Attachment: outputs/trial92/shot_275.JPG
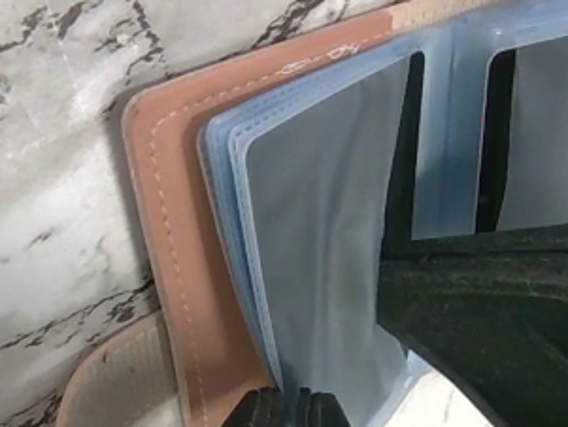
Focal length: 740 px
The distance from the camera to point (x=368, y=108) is 15 cm.
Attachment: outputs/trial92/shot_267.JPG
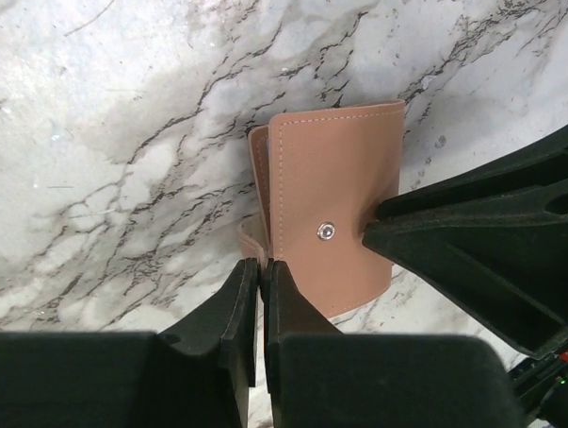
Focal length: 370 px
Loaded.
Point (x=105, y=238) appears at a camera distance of 16 cm.
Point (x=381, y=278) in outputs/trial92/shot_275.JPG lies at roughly 15 cm from the camera.
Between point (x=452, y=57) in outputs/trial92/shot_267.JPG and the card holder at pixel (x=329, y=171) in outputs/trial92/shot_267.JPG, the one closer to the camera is the card holder at pixel (x=329, y=171) in outputs/trial92/shot_267.JPG.
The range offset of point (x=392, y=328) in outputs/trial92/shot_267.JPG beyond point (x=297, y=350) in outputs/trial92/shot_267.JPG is 23 cm.
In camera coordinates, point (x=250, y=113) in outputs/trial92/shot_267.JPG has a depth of 16 cm.
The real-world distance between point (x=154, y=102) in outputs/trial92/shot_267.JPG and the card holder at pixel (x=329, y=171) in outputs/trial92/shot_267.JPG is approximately 8 cm.
